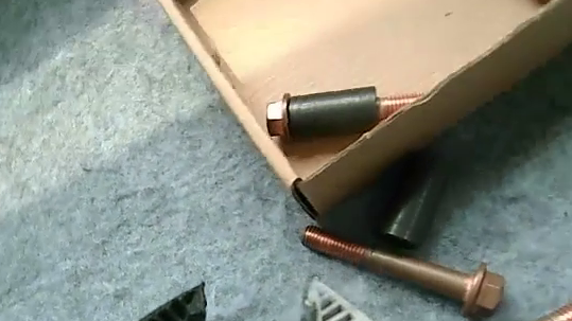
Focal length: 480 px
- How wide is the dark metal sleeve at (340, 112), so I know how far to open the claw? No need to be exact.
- My estimate is 16 millimetres.
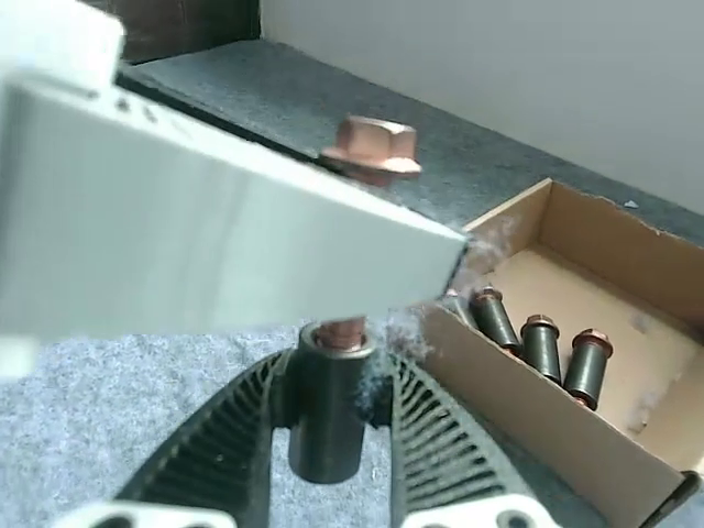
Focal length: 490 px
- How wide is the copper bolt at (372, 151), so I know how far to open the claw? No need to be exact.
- My estimate is 16 millimetres.
